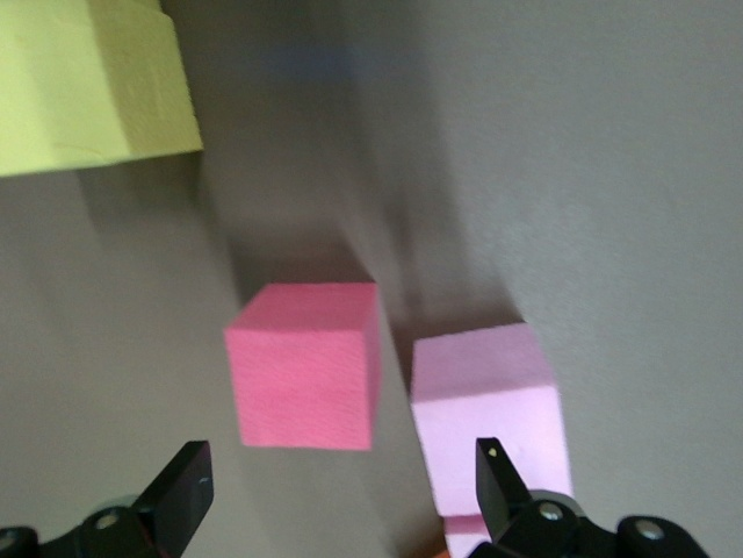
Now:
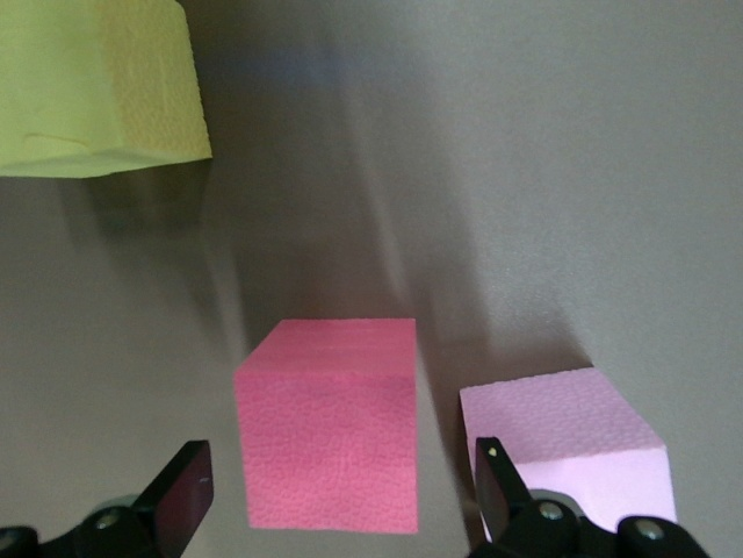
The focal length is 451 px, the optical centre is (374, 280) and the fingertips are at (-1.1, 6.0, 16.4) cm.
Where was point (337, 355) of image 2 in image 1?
[306, 315]
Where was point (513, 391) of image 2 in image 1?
[457, 342]
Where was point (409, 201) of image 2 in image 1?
[370, 186]
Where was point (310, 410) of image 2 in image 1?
[286, 358]
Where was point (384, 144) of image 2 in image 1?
[347, 137]
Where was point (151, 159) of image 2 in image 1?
[151, 156]
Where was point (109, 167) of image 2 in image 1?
[117, 161]
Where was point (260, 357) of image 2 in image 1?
[247, 316]
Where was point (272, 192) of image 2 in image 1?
[254, 177]
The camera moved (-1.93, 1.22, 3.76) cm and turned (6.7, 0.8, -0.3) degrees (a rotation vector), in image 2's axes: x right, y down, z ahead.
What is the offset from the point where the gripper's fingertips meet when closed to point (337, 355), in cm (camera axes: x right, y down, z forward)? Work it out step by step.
In image 1: (306, 315)
Lens distortion: small
With the camera's turn undone = (306, 315) rotated by (-6.7, -0.8, 0.3) degrees = (298, 369)
Parallax in x = 298 - 337 = -39 px
Pixels from centre = 298 - 374 = -76 px
Depth = (focal length * move right - pixels from centre * move ahead) / parallax = (451 * (-1.93) - (-76) * 3.76) / (-39) = (-870.43 - (-285.76)) / (-39) = -584.67 / (-39) = 15.0 cm
Right of the camera = (x - centre x) * depth / focal length = (337 - 374) * 15.0 / 451 = -1.2 cm
Down from the camera = (y - centre y) * depth / focal length = (355 - 280) * 15.0 / 451 = 2.5 cm
Offset = (right, down, depth) - fingertips = (-1.2, 2.5, 15.0) - (-1.1, 6.0, 16.4) = (-0.1, -3.5, -1.4) cm
If I closed now, would that point be between the fingertips? no
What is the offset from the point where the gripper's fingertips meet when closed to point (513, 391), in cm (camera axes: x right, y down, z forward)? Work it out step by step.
In image 1: (457, 342)
Lens distortion: small
With the camera's turn undone = (457, 342) rotated by (-6.7, -0.8, 0.3) degrees = (452, 397)
Parallax in x = 452 - 513 = -61 px
Pixels from centre = 452 - 374 = 78 px
Depth = (focal length * move right - pixels from centre * move ahead) / parallax = (451 * (-1.93) - 78 * 3.76) / (-61) = (-870.43 - 293.28) / (-61) = -1163.71 / (-61) = 19.1 cm
Right of the camera = (x - centre x) * depth / focal length = (513 - 374) * 19.1 / 451 = 5.9 cm
Down from the camera = (y - centre y) * depth / focal length = (391 - 280) * 19.1 / 451 = 4.7 cm
Offset = (right, down, depth) - fingertips = (5.9, 4.7, 19.1) - (-1.1, 6.0, 16.4) = (7.0, -1.3, 2.7) cm
If I closed now, would that point be between the fingertips? no
